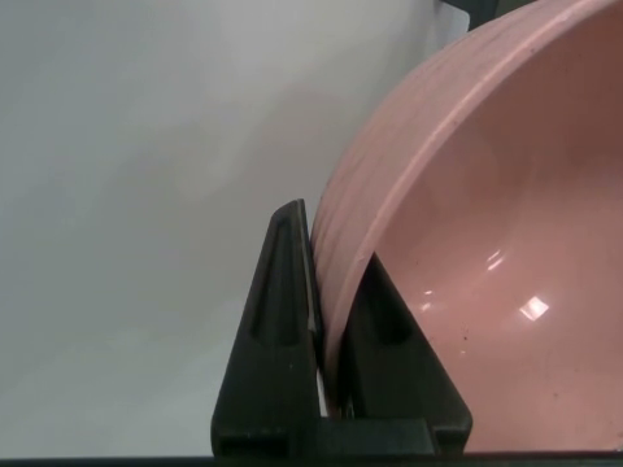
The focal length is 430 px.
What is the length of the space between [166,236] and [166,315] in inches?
1.76

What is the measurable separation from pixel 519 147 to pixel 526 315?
0.06m

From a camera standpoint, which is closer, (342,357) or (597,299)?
(342,357)

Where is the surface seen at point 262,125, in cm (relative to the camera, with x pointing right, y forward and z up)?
(-1.7, 14.4, 3.6)

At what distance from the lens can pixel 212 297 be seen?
0.19 meters

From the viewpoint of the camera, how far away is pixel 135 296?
6.09 inches

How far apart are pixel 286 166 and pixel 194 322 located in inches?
3.27

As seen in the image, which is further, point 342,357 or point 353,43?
point 353,43

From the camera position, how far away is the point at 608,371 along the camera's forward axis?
15.1cm

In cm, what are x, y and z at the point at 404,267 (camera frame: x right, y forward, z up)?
(3.1, 14.9, -1.2)

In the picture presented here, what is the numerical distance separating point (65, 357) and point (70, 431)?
0.06 m

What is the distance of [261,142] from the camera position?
0.15m

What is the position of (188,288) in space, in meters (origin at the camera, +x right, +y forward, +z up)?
(-0.051, 0.173, -0.023)

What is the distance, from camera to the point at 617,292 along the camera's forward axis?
0.15 metres

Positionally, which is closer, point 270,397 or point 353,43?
point 270,397

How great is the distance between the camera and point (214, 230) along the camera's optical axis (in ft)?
0.53

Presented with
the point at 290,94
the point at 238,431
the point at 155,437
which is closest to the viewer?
the point at 238,431

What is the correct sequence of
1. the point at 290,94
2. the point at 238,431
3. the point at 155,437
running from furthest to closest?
the point at 155,437
the point at 290,94
the point at 238,431

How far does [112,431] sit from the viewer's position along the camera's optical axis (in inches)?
8.06

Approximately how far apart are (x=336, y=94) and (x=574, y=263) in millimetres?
103

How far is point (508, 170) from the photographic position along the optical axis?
14.2 cm

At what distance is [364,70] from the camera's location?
0.16m

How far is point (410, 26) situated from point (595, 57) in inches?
2.75
